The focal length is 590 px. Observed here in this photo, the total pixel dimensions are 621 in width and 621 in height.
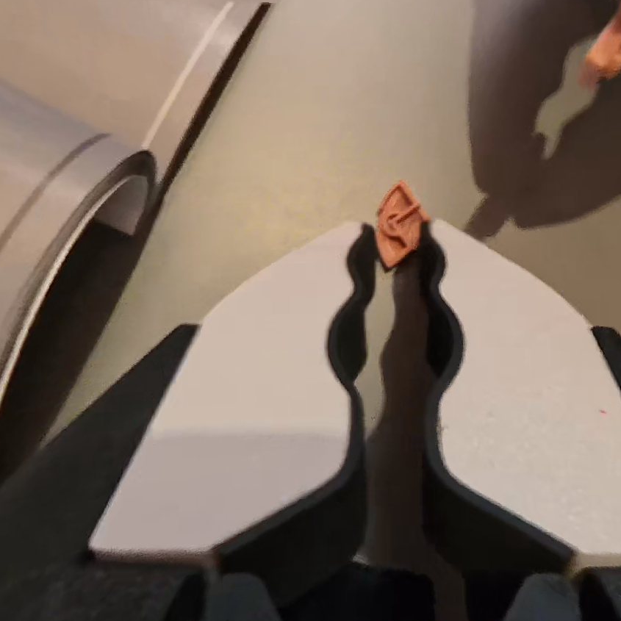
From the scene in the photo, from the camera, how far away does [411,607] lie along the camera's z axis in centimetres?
13.7

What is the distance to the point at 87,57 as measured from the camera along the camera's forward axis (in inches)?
5.45

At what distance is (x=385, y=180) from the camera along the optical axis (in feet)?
0.481

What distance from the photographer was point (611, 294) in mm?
147

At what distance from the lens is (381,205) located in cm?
14.5

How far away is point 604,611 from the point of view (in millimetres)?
57

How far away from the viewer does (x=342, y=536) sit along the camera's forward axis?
0.076 meters
